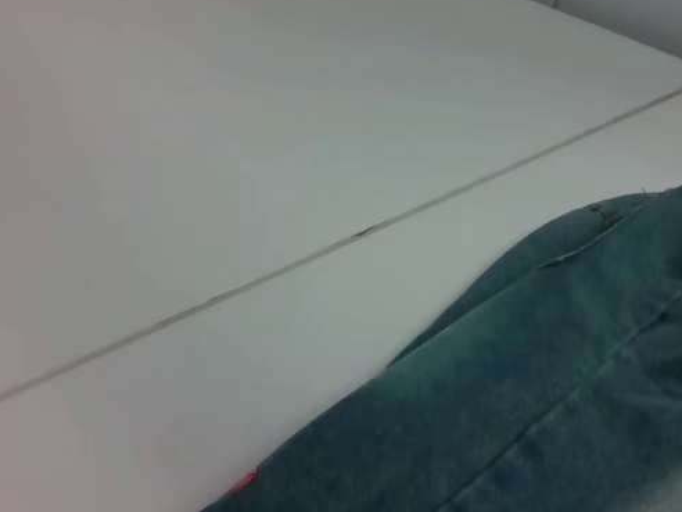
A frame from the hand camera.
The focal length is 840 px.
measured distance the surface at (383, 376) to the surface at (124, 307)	5.6 inches
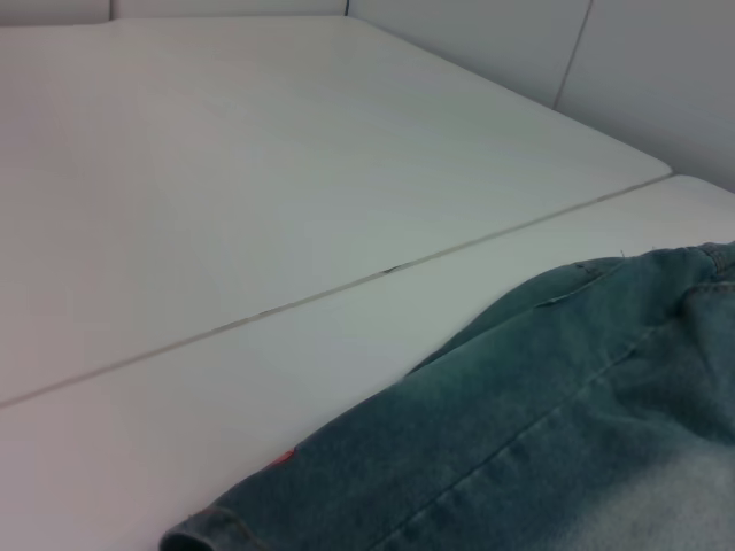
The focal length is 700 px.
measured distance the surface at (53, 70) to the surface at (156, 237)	13.2 inches
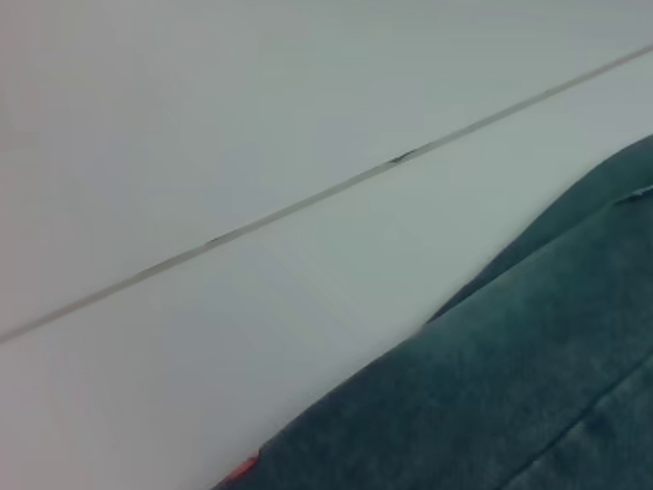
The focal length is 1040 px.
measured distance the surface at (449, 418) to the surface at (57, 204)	8.1 inches
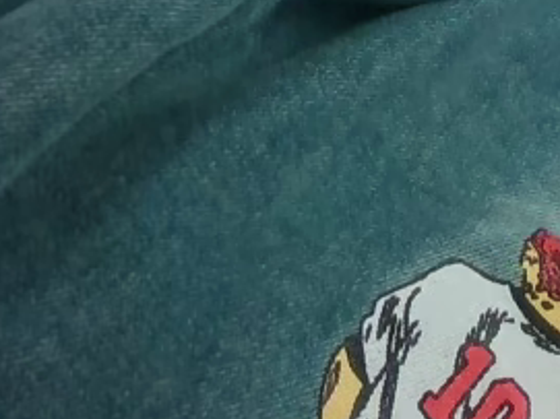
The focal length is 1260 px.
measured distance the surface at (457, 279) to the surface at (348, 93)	1.8 inches
